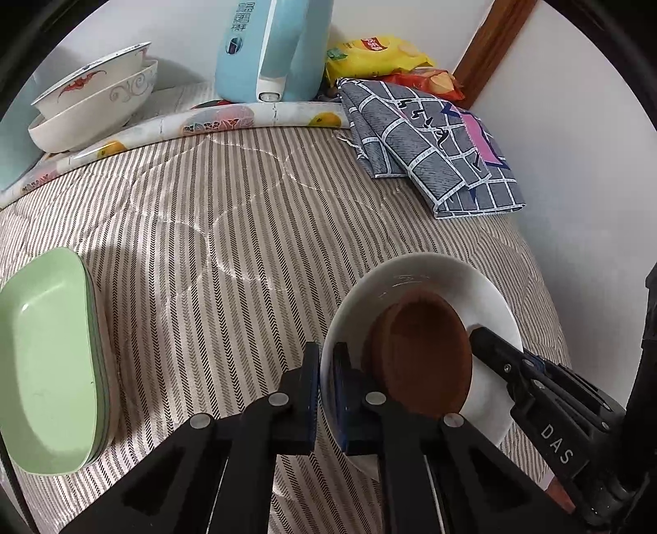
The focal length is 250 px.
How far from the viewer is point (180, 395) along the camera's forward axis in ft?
0.40

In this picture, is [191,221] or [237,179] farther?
[237,179]

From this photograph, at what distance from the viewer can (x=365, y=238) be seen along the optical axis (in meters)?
0.20

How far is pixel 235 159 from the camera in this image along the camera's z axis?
0.21m

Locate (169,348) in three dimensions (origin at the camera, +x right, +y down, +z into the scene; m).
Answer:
(-0.096, 0.039, 0.132)

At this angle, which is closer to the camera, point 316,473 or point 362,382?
point 362,382

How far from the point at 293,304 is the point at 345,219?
0.288 feet

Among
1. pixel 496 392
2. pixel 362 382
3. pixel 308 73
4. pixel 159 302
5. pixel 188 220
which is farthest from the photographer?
pixel 308 73

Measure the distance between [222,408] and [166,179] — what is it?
19.4cm

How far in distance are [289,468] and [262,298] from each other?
0.11 metres

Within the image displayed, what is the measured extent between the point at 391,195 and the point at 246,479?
251 millimetres

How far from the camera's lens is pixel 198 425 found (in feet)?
0.20

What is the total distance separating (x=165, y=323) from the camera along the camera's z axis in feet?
0.45

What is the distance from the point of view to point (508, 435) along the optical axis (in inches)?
6.29

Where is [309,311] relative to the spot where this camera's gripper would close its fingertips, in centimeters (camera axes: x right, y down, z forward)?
(-1.0, -1.8, 3.5)

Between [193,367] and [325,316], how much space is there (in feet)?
0.30

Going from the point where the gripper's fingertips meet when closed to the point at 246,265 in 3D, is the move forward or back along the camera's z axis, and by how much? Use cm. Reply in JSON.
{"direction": "forward", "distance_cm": 3.6}

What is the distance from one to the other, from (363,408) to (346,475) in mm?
92

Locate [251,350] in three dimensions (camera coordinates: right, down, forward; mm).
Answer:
(-45, 39, 146)

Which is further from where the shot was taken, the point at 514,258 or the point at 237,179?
the point at 514,258

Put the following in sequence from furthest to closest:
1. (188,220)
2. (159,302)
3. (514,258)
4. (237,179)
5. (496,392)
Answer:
(514,258) → (237,179) → (188,220) → (159,302) → (496,392)

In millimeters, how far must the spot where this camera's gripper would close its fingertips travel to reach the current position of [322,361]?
32

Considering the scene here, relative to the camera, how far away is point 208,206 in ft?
0.59

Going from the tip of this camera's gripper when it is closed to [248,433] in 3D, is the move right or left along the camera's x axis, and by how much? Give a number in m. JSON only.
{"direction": "left", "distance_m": 0.021}

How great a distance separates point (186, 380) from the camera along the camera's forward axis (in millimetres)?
127

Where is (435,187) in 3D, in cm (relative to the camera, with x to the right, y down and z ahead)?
(9.7, -8.6, 19.4)

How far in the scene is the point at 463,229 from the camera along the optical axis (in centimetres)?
25.0
